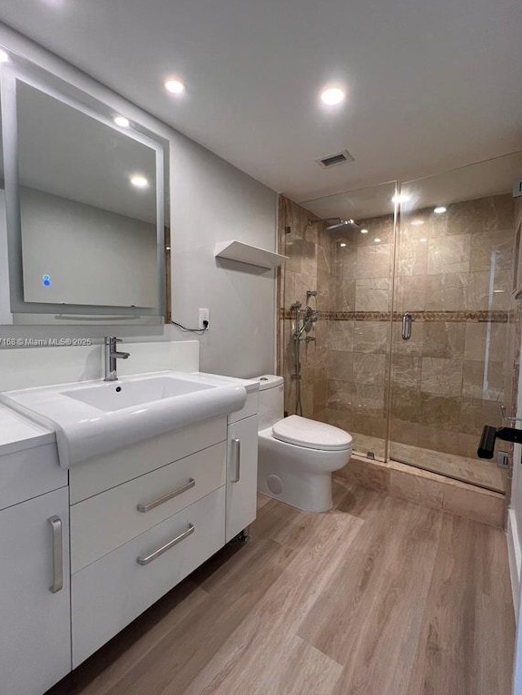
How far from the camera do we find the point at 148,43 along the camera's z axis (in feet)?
3.79

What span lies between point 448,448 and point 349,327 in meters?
1.24

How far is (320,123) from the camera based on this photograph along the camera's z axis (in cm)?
160

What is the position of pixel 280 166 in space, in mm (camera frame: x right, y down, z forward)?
(124, -1165, 2042)

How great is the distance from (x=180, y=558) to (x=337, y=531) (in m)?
0.92

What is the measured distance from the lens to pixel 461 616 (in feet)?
4.19

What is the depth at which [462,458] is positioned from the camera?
2.33 metres

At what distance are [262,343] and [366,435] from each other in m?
1.14

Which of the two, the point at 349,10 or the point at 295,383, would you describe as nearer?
the point at 349,10

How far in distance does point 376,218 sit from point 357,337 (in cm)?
102

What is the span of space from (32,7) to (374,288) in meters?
2.54

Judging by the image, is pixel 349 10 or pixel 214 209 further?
pixel 214 209

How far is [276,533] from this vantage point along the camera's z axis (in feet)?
5.74

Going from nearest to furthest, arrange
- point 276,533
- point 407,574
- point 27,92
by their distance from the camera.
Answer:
point 27,92
point 407,574
point 276,533

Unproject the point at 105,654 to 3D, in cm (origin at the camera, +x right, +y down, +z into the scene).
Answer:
(-53, 105, 112)

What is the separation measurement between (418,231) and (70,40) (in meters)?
2.40

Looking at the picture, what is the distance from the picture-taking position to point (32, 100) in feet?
3.88

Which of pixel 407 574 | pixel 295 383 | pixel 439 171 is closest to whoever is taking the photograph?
pixel 407 574

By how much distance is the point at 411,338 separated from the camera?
2619mm

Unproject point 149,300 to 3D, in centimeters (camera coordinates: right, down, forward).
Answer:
(-56, -24, 160)

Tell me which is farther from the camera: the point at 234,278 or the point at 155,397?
the point at 234,278

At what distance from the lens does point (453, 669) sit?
1.09 meters

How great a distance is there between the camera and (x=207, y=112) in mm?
1526
